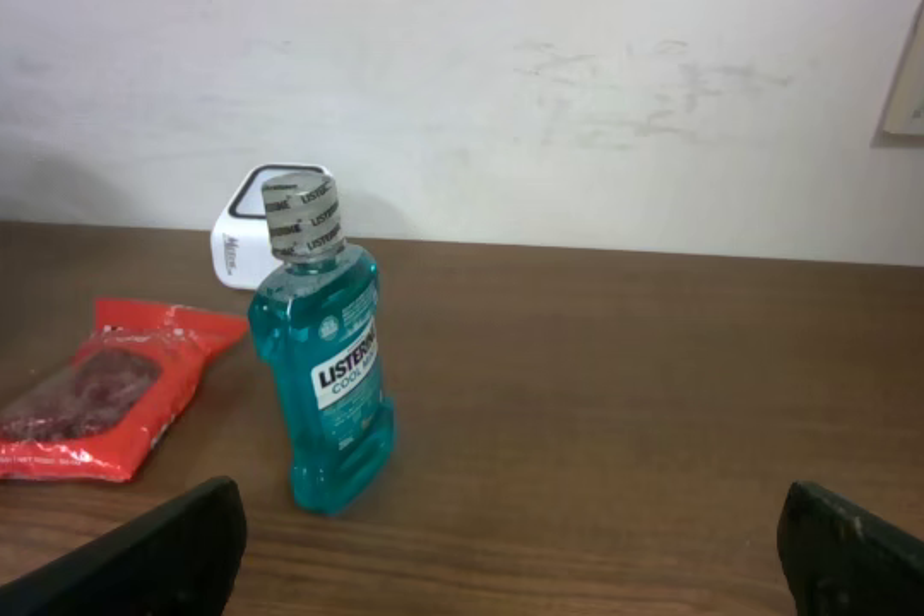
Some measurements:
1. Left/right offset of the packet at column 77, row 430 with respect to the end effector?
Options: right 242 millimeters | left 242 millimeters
left 242 millimeters
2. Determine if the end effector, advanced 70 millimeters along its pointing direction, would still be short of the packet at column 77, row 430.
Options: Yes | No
Yes
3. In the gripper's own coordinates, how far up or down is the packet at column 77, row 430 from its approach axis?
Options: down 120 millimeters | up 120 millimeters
down 120 millimeters
